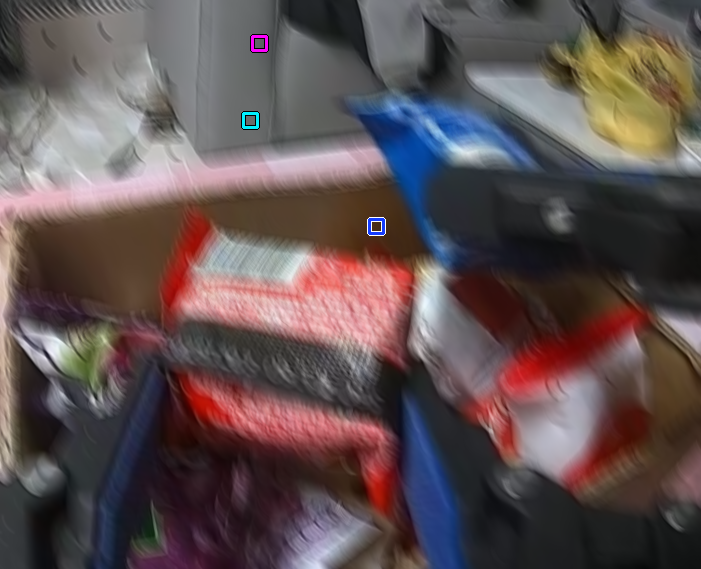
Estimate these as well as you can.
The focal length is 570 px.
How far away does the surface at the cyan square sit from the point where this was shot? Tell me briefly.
Maybe 56.3 inches.

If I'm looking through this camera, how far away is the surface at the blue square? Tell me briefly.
Maybe 10.8 inches.

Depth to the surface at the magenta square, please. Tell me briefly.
It's about 51.3 inches away.

